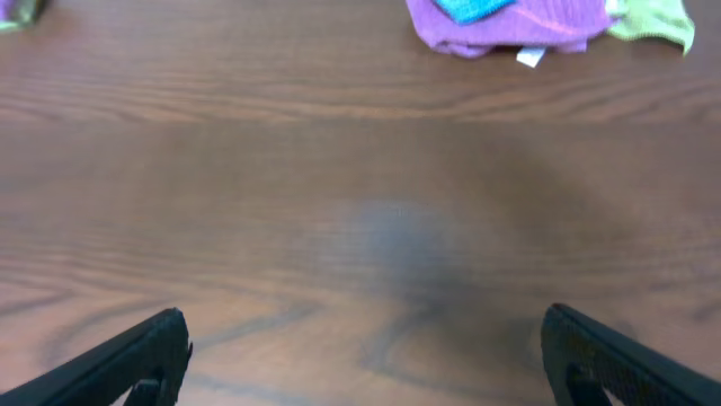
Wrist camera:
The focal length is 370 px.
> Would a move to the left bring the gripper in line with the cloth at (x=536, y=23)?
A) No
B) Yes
A)
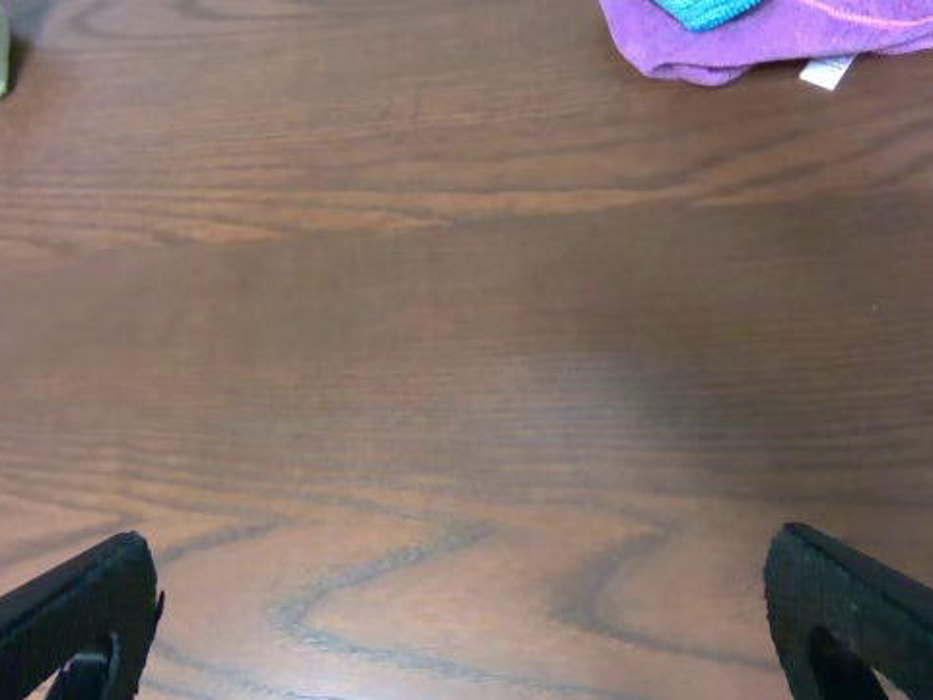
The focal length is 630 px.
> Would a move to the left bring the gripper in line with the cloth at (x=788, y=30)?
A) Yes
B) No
B)
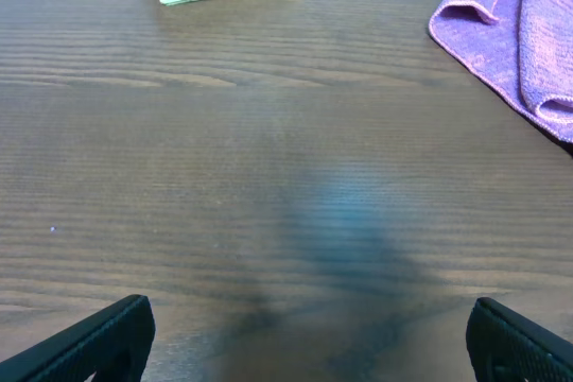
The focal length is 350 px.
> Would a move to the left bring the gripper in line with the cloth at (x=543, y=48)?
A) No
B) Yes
A)
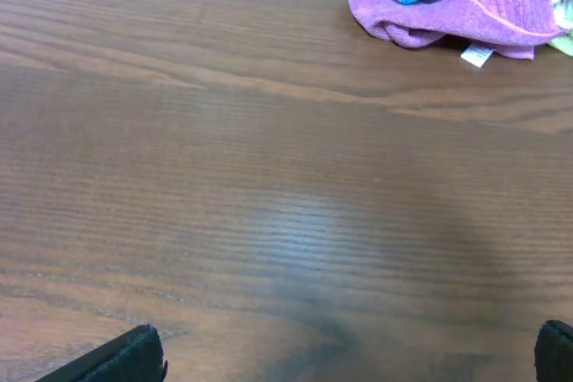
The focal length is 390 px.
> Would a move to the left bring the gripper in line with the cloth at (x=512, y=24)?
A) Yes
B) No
B)
